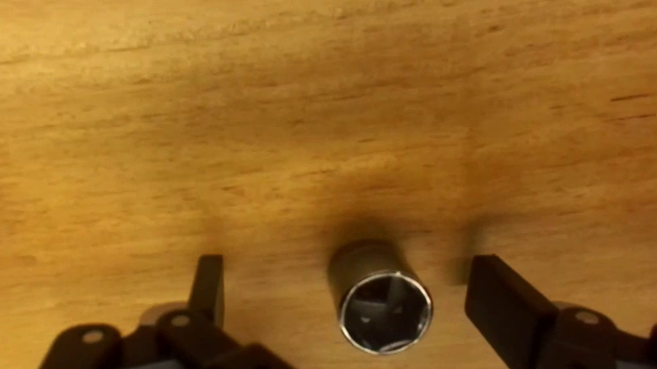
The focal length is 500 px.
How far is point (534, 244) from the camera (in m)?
0.164
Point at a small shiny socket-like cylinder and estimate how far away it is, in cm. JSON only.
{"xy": [382, 299], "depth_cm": 14.3}
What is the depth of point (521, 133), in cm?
15.3
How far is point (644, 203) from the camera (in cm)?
15.9
